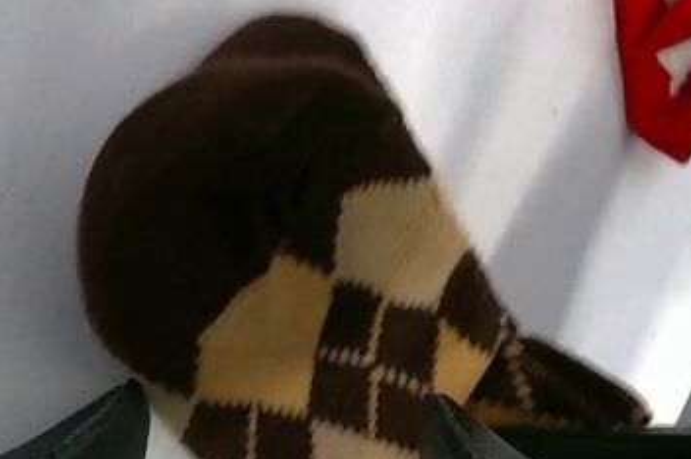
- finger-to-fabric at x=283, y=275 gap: 26mm
